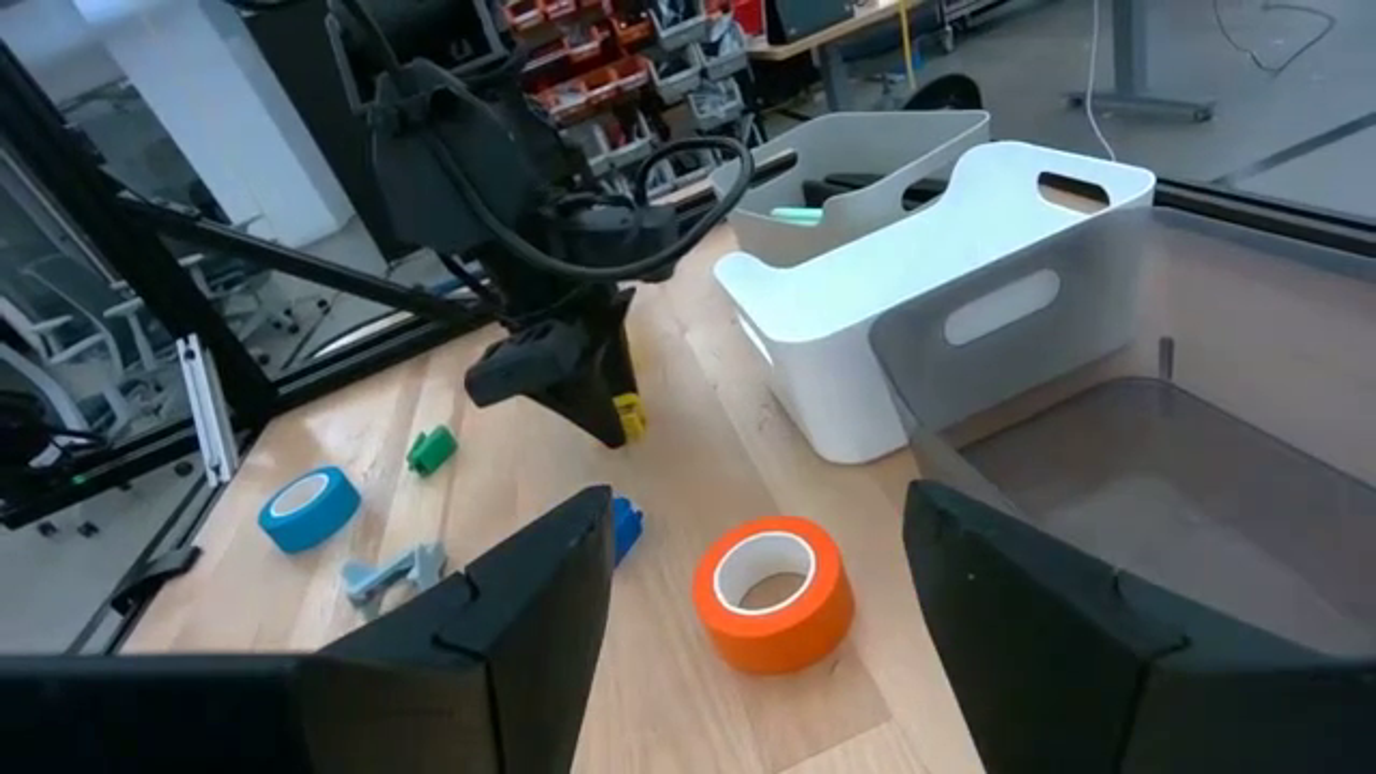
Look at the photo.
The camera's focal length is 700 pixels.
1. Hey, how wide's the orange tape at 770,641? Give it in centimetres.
5.8 cm
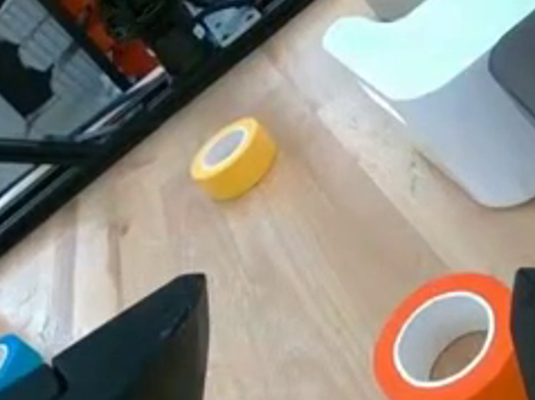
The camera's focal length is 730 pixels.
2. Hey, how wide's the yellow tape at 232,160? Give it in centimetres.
6.0 cm
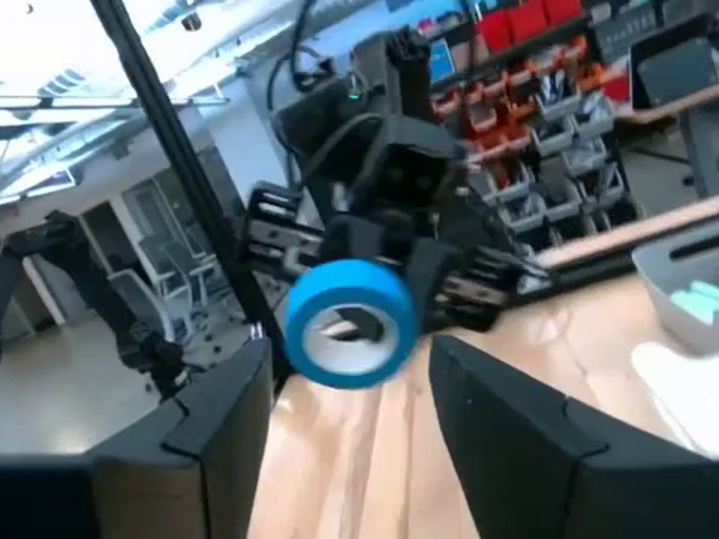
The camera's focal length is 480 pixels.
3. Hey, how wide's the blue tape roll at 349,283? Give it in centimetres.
6.0 cm
